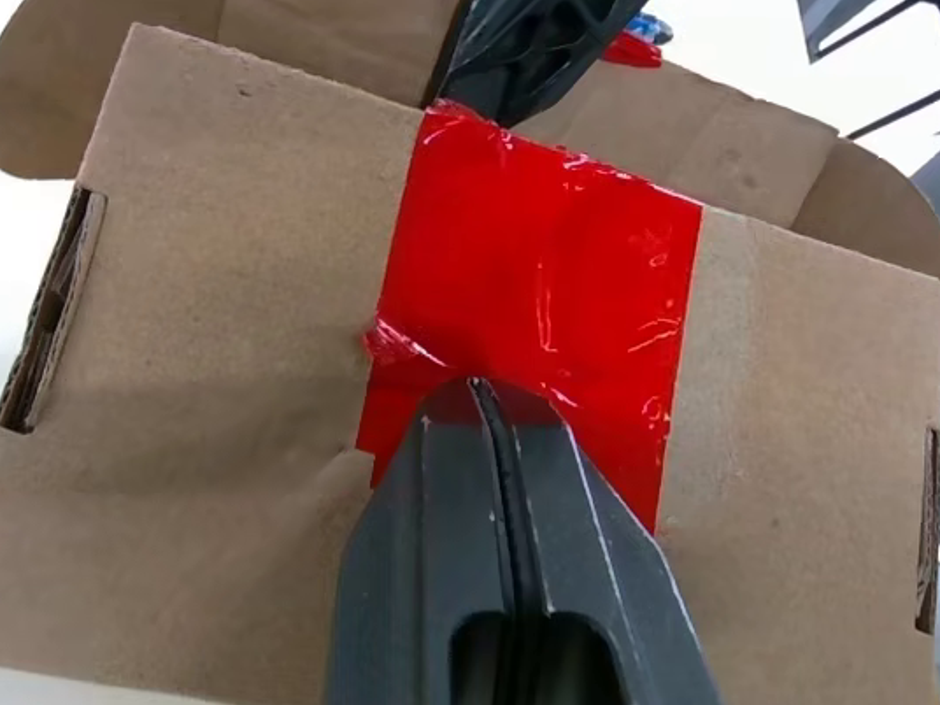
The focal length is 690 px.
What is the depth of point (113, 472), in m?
0.088
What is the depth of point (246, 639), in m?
0.089
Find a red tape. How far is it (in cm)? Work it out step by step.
Position in the image: (541, 265)
Edge pixels: (382, 288), (681, 338)
Size in the image = sqrt((681 - 382)^2 + (338 - 288)^2) = 303 px
Actual size ≈ 4.8 cm
Distance = focal length * actual size / size in the image = 690 * 4.8 / 303 = 10.9 cm
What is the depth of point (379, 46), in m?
0.118
